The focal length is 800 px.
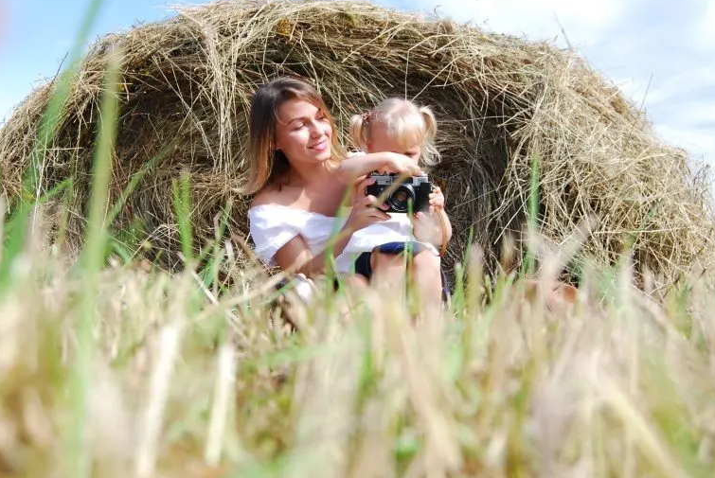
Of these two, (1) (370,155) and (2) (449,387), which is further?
(1) (370,155)

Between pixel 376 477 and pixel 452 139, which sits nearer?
pixel 376 477

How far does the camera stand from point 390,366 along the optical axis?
745 millimetres

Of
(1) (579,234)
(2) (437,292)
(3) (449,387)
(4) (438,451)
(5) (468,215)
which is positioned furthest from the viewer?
(5) (468,215)

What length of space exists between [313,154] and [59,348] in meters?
2.12

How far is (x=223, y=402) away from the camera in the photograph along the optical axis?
63cm

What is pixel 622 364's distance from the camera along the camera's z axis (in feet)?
2.63

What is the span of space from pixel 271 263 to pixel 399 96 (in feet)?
3.91

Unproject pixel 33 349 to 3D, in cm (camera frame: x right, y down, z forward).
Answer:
(-23, 8, 57)

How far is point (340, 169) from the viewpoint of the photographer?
280 cm

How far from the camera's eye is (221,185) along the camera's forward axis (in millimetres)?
3666

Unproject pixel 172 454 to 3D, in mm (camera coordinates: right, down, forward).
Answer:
(-137, 160, 599)

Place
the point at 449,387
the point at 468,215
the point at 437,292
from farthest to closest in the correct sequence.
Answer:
the point at 468,215, the point at 437,292, the point at 449,387

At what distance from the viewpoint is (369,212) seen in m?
2.51

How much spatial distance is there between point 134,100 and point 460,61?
4.89 ft

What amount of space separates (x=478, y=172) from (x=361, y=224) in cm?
119

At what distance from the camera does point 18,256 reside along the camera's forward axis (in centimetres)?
81

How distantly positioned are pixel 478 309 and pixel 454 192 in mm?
2412

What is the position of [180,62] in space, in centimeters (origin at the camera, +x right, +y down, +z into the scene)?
(-77, -76, 346)

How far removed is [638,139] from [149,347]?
2.94 m

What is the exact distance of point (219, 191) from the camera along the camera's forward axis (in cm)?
368

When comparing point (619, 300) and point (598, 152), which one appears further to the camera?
point (598, 152)

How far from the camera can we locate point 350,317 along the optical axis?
39.1 inches
